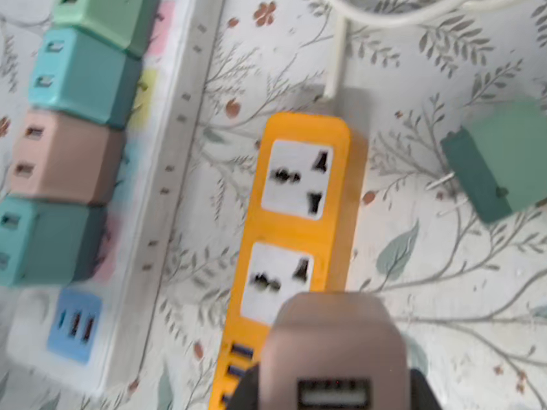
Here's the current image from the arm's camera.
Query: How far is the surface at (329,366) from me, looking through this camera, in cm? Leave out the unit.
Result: 7.8
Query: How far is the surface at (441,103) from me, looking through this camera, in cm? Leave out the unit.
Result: 21.8
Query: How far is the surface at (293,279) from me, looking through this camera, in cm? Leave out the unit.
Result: 21.6
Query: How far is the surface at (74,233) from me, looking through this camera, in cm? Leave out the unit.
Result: 25.7
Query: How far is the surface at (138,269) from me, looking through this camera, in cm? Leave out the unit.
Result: 27.0
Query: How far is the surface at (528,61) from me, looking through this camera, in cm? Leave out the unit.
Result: 19.8
